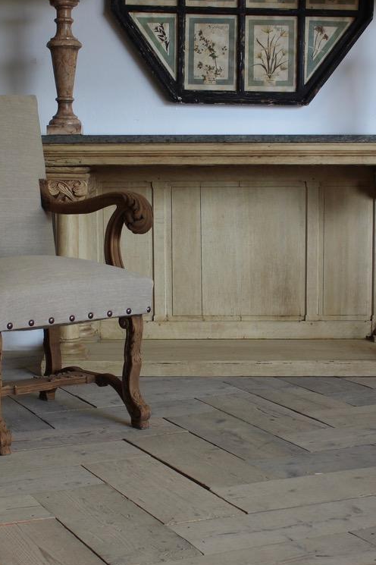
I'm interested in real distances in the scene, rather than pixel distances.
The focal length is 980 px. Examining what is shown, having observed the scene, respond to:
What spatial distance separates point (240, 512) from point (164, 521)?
0.58 feet

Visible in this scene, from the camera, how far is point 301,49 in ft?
12.6

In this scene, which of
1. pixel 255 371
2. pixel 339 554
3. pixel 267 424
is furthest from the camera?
pixel 255 371

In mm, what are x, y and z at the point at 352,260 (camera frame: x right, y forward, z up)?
(664, 3961, 89)

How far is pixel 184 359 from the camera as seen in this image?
360cm

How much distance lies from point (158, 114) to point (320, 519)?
7.05ft

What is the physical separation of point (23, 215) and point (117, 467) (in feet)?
3.32

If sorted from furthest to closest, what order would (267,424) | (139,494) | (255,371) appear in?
1. (255,371)
2. (267,424)
3. (139,494)

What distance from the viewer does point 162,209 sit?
3.92 metres

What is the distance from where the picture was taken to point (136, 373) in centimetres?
295

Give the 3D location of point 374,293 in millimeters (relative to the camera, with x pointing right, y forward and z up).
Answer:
(760, 3980, -43)

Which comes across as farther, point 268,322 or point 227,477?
point 268,322

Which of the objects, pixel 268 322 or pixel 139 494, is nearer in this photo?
pixel 139 494

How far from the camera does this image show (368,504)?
2244 millimetres

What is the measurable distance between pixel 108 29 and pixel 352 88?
100 cm

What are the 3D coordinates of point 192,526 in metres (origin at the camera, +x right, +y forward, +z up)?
(0.01, 2.12, -0.53)

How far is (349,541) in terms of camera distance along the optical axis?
2029 mm

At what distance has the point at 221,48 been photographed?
12.6ft

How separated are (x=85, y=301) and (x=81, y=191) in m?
0.86

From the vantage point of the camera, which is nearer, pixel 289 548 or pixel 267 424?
pixel 289 548

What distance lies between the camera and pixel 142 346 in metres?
3.84

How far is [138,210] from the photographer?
2924mm

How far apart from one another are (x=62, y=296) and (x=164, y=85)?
1.42 m
